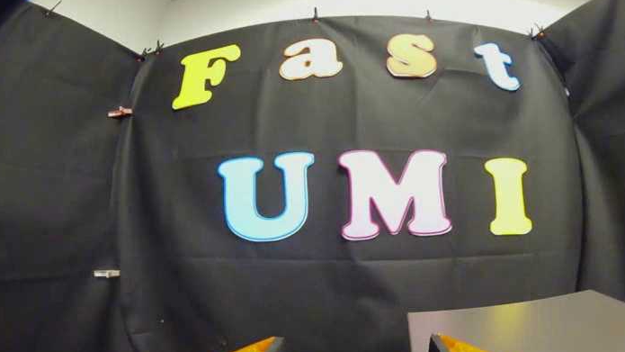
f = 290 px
closer one? pixel (168,261) / the grey box-shaped cabinet at (549,335)
Format: JSON
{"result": "grey box-shaped cabinet at (549,335)"}
What depth would a depth sensor at the camera report for pixel (394,67) in m? Format: JSON
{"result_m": 1.032}
Compare the depth of pixel (128,149) and pixel (426,271); which is closer to the camera? Format: JSON
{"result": "pixel (426,271)"}
depth of pixel (287,266)
Report lengths in m. Format: JSON
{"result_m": 0.879}
Estimate, in the real 3D scene, the distance from the grey box-shaped cabinet at (549,335) to pixel (287,266). Report lengths in m. Format: JSON
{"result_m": 0.759}
